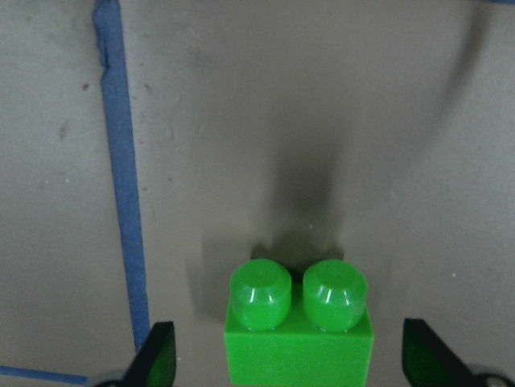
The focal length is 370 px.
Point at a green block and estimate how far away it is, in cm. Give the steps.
Pixel: (294, 354)
Endpoints: (224, 335), (372, 335)
Apparent size = 372 − 224 = 148 px
Physical size ≈ 6.2 cm
Depth = focal length × physical size ÷ apparent size = 370 × 6.2 ÷ 148 = 15.5 cm
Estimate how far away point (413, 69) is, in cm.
12.5
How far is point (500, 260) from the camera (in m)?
0.167
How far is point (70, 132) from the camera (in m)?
0.145
